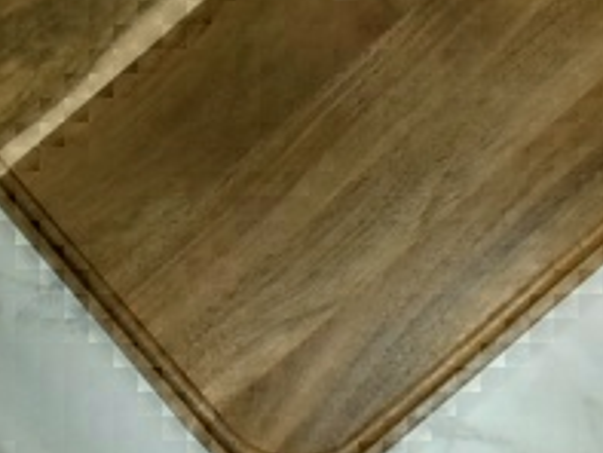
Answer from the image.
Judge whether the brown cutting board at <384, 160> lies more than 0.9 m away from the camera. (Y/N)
N.

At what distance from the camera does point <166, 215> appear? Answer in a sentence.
It's roughly 0.460 m from the lens.

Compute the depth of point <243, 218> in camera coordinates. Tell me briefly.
Roughly 0.456 m.

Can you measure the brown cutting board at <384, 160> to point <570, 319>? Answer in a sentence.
I'd say 0.118 m.

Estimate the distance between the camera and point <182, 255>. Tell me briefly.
Approximately 0.457 m.

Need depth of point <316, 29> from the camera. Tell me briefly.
Looks like 0.461 m.

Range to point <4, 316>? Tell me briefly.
About 0.475 m.

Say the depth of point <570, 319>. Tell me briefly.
Maybe 0.453 m.

